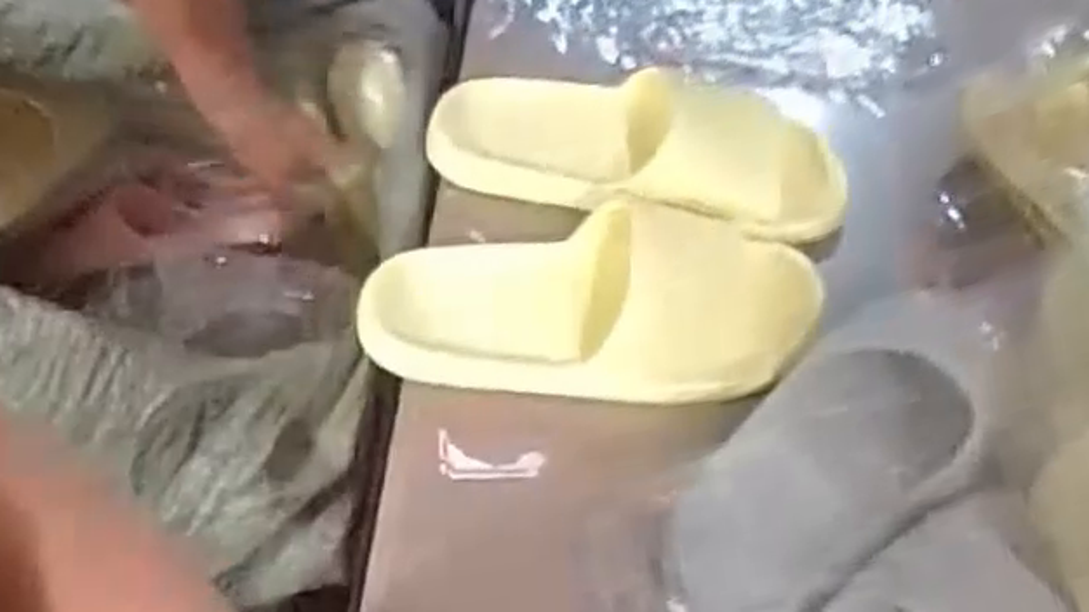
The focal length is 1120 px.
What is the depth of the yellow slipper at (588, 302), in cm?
59.3
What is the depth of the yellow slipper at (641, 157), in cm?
64.9
